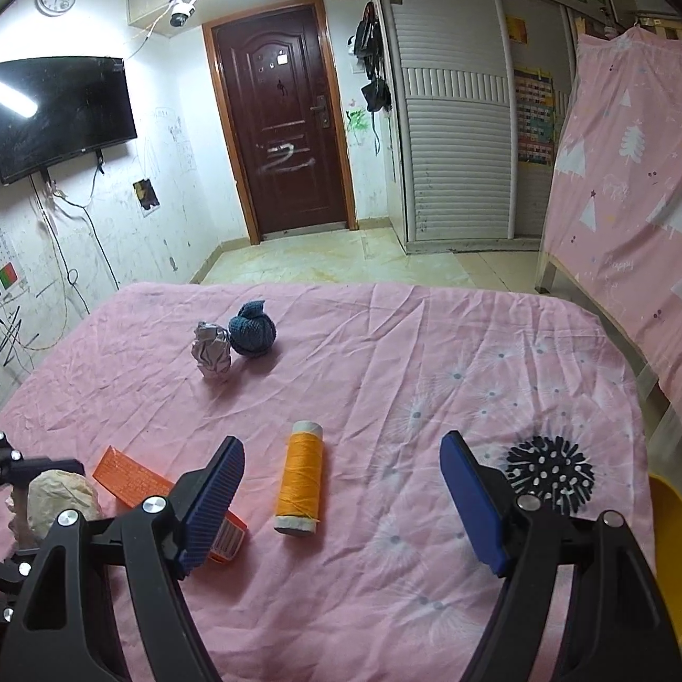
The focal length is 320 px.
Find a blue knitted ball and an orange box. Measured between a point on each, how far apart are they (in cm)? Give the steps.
Blue knitted ball: pixel (251, 328), depth ≈ 21.6 cm
Orange box: pixel (131, 481), depth ≈ 13.0 cm
Offset across the image ≈ 9.4 cm
Depth offset = 21.6 − 13.0 = 8.6 cm
Distance = √(offset across the image² + depth offset²) = √(9.4² + 8.6²) = 12.7 cm
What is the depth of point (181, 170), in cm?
181.7
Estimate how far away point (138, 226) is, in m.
1.41
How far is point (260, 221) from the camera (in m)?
2.45
